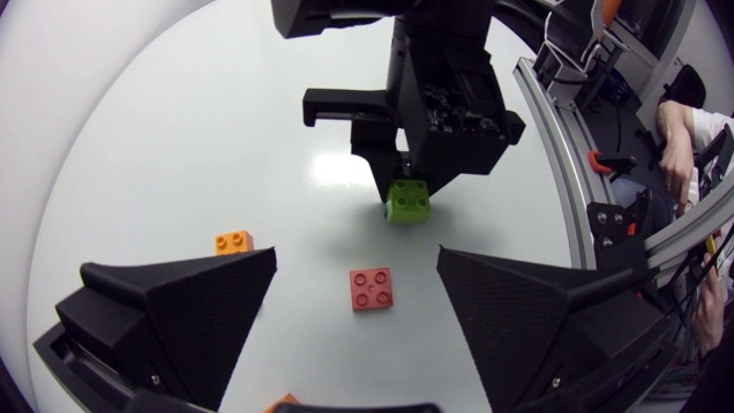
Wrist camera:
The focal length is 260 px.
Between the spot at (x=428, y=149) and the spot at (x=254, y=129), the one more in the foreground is the spot at (x=428, y=149).
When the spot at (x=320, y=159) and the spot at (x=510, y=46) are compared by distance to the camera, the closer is the spot at (x=320, y=159).
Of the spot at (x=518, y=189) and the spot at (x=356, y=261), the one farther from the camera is the spot at (x=518, y=189).
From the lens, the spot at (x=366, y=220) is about 9.5 inches away.
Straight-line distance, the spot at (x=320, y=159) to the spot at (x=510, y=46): 18.7 inches.
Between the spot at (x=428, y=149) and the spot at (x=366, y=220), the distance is 5.3 inches.
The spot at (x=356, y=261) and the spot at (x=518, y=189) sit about 7.7 inches from each other.
